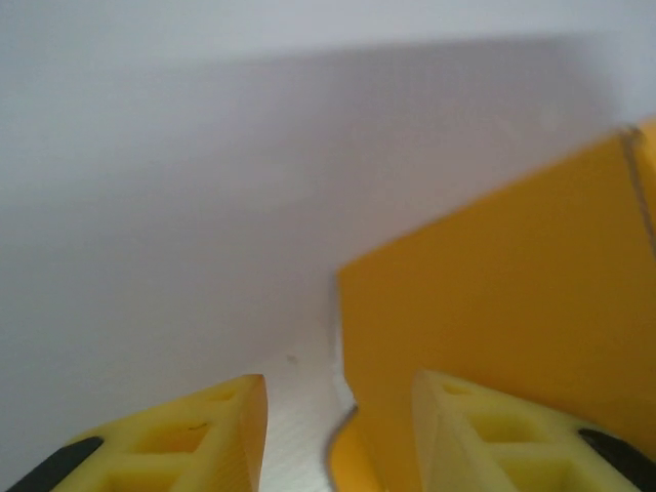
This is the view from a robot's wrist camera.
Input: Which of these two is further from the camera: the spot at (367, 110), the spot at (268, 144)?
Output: The spot at (367, 110)
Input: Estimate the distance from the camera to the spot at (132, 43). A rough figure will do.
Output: About 138 mm
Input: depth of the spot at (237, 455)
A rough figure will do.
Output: About 70 mm
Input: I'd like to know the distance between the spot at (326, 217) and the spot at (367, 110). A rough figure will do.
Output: About 56 mm
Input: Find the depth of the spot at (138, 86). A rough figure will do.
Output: About 135 mm
